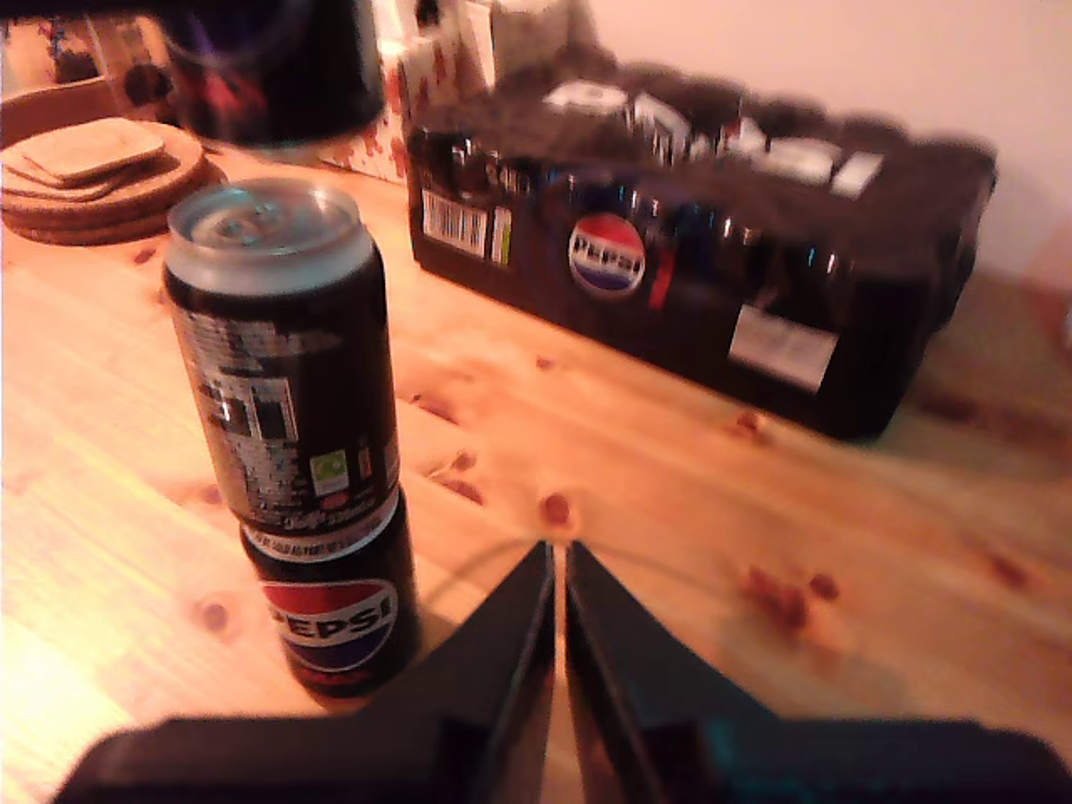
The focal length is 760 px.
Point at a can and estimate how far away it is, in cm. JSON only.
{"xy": [273, 267], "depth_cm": 20.9}
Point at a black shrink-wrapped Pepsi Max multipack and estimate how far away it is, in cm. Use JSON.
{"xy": [773, 250], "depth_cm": 45.2}
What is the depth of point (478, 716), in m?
0.078
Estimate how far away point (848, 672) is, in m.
0.368
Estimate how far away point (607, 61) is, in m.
0.679
